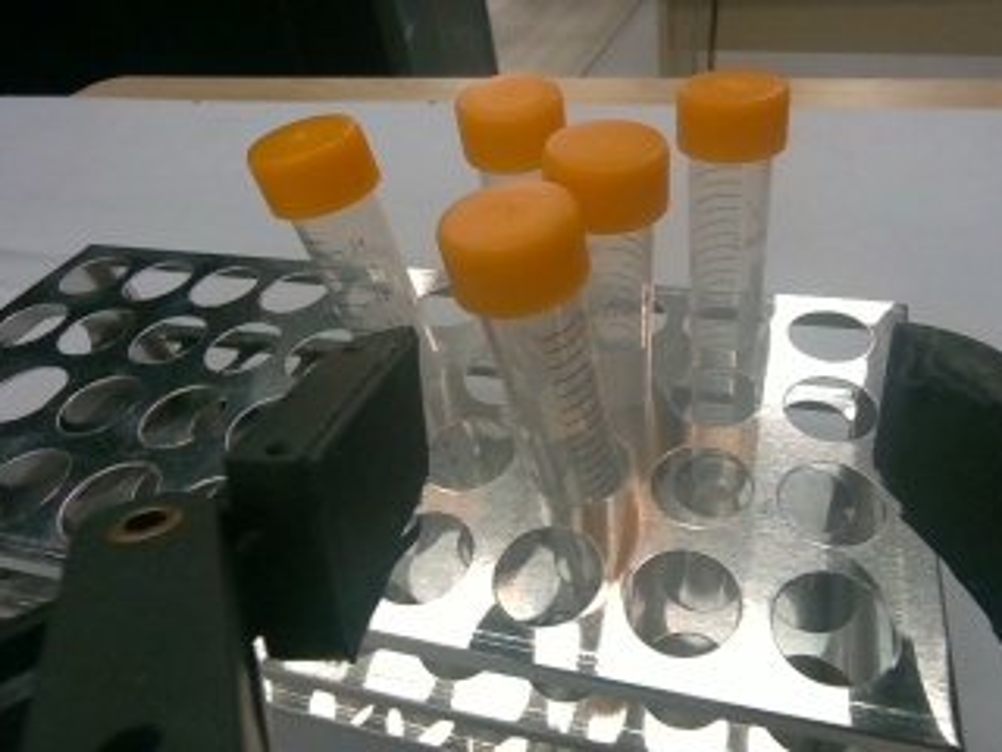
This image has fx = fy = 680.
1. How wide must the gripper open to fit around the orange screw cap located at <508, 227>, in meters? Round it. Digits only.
0.02
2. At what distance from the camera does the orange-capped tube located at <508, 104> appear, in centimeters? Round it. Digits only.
13
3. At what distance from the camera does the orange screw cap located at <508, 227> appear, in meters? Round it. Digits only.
0.09
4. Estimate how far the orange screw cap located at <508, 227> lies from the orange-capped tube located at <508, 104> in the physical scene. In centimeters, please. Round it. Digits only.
5
